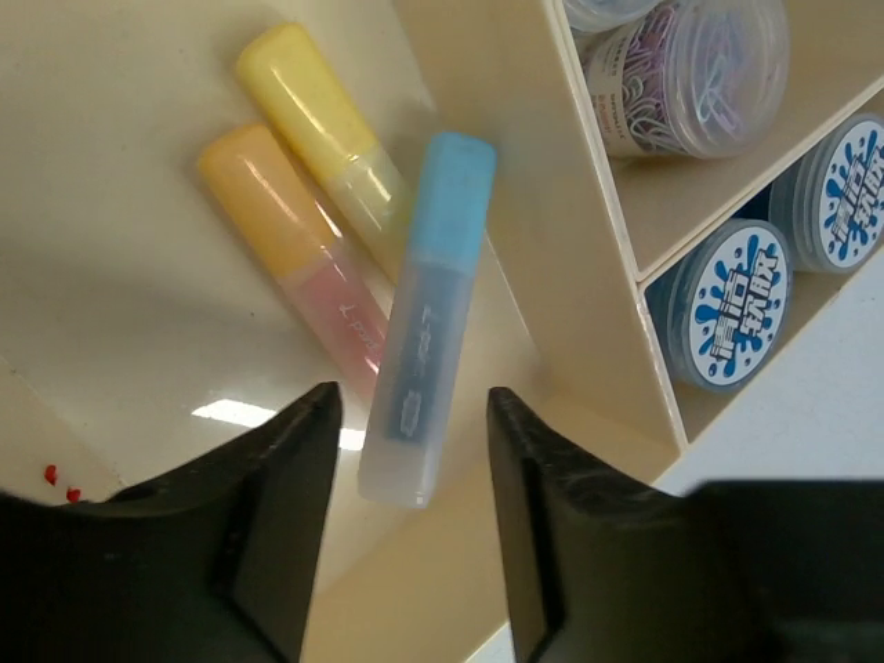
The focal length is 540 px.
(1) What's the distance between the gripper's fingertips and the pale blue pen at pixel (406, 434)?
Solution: The gap is 0.016 m.
